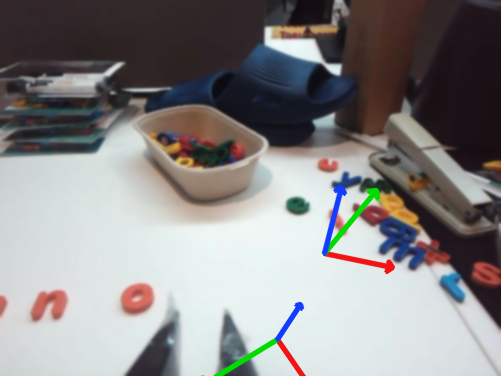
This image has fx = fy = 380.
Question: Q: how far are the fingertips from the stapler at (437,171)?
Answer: 35.1 centimetres

